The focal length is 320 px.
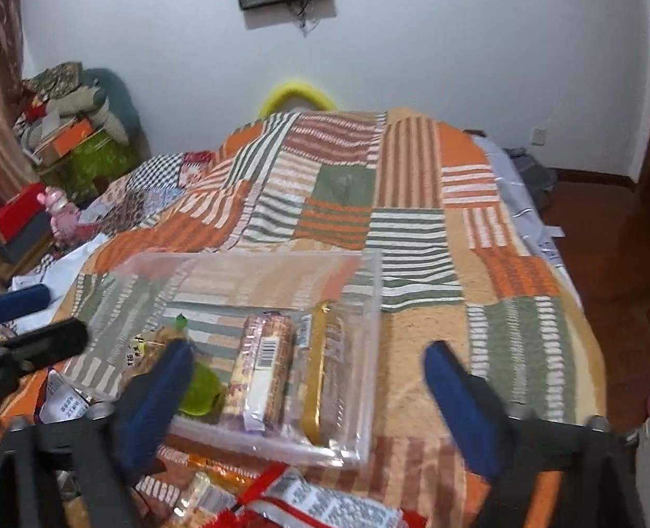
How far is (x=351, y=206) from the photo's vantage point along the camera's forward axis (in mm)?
559

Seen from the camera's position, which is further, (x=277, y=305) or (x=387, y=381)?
(x=277, y=305)

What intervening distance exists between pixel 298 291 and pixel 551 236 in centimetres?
135.9

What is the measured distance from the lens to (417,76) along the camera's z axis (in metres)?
1.28

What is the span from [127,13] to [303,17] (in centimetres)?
94.2

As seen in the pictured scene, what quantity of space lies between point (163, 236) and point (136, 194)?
67.7 cm

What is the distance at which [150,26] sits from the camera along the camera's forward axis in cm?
111.8

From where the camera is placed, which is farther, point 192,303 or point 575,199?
point 575,199

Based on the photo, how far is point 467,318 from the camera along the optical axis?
0.26 metres

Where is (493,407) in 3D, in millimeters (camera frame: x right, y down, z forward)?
(47, 39, 74)

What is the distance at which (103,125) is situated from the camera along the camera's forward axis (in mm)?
1289

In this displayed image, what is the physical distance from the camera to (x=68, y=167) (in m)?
1.18

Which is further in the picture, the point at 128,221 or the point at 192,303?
the point at 128,221

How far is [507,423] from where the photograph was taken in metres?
0.07

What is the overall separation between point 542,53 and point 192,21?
1.70 m

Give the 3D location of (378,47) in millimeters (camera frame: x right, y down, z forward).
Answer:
(251, -965, 1202)

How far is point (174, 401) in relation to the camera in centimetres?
8.5
